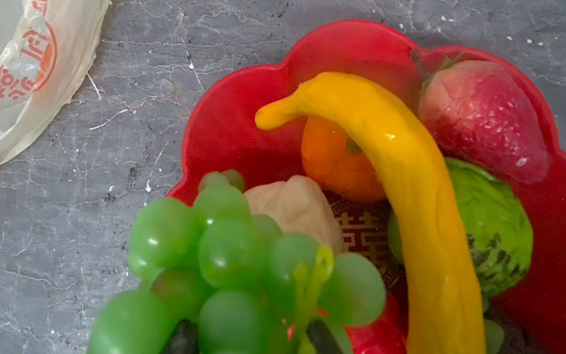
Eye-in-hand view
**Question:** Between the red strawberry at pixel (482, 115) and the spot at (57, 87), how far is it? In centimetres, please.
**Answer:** 27.7

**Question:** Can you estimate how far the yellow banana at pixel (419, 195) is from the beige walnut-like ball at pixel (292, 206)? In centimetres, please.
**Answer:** 6.3

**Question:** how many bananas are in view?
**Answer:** just one

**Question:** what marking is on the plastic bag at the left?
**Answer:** red-orange printed lettering

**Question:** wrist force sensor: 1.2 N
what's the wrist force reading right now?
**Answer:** 1.2 N

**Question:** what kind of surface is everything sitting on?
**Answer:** It's a grey surface with a marble-like look and pale cracks or veins.

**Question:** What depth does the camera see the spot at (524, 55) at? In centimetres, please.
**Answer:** 27.6

